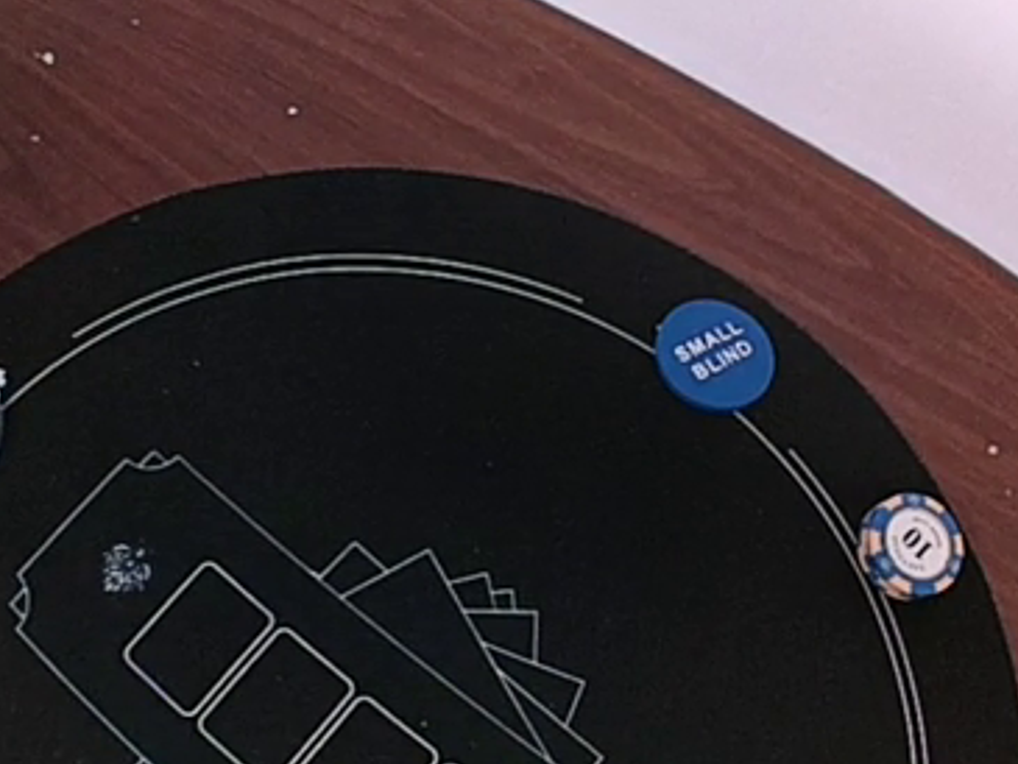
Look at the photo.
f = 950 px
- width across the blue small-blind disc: 1.9 inches
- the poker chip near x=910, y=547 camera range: 13.1 inches
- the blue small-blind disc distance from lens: 14.4 inches
